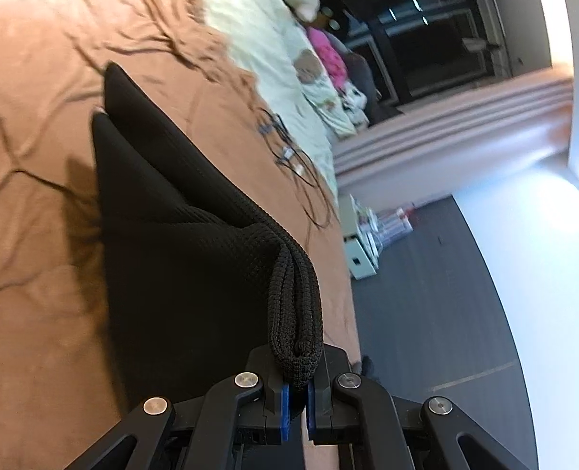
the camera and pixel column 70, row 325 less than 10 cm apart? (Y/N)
N.
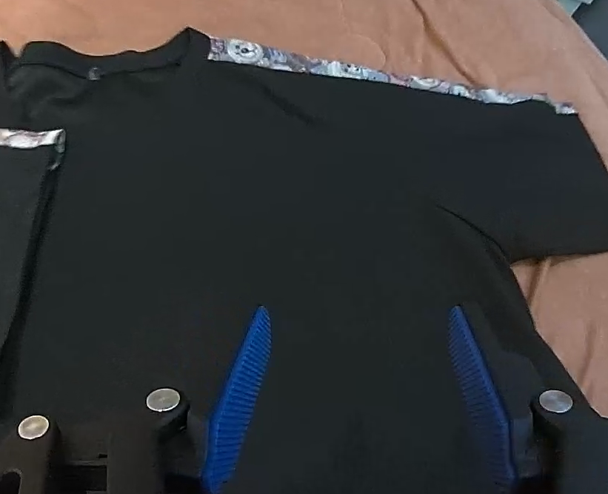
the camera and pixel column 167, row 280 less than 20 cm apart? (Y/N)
N.
